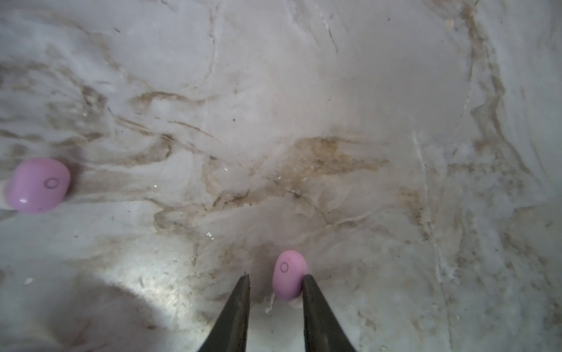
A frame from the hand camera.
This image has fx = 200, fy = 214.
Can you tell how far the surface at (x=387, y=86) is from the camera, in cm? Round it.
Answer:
about 11 cm
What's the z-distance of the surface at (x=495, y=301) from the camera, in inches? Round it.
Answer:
about 5 in
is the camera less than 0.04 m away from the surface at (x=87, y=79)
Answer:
no
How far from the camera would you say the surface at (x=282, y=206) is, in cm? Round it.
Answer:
about 10 cm
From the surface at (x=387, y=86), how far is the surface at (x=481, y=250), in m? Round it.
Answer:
about 0.11 m
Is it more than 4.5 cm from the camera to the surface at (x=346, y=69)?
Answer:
yes
